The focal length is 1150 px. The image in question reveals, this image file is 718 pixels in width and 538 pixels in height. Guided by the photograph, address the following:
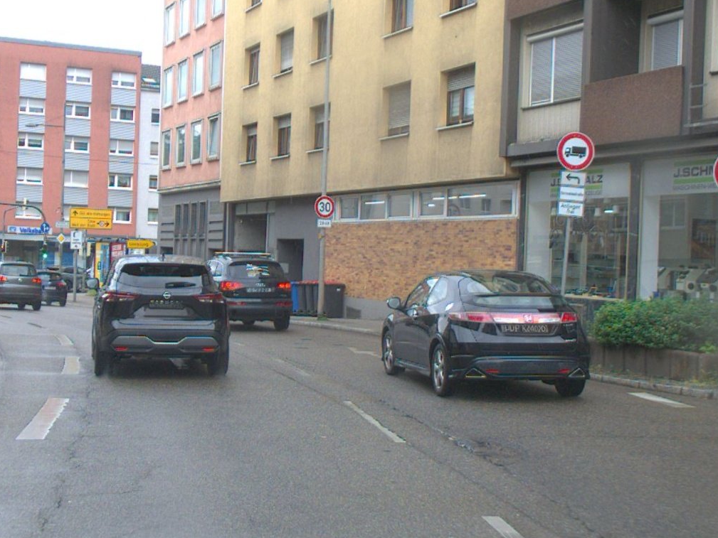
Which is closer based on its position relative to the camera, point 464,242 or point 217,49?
point 464,242

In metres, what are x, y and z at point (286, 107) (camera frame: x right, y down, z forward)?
(-2.47, -5.24, 39.05)

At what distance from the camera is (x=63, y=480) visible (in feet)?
26.2

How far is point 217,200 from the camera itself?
4715 cm

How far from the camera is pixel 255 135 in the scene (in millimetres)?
42506

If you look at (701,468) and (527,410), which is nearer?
(701,468)

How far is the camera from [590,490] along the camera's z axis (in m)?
8.16

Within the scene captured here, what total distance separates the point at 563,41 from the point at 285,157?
50.4 ft

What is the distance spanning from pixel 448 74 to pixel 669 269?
794 centimetres

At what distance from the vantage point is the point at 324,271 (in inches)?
1451

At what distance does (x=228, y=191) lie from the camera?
44.3 meters

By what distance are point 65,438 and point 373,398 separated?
453 cm

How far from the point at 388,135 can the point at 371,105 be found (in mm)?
1228

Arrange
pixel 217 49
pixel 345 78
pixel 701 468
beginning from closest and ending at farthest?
1. pixel 701 468
2. pixel 345 78
3. pixel 217 49

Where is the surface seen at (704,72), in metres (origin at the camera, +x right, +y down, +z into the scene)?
(6.09, -3.31, 20.98)

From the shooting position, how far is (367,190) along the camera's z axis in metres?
34.2

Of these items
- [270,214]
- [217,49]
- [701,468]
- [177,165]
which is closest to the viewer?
[701,468]

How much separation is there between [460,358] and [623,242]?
15531mm

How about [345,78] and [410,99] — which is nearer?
[410,99]

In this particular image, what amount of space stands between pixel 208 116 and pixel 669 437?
39351 millimetres

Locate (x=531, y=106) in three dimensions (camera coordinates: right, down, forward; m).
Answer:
(3.80, -3.45, 25.99)

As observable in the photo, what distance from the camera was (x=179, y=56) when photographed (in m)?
52.1

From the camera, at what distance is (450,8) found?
29433 millimetres
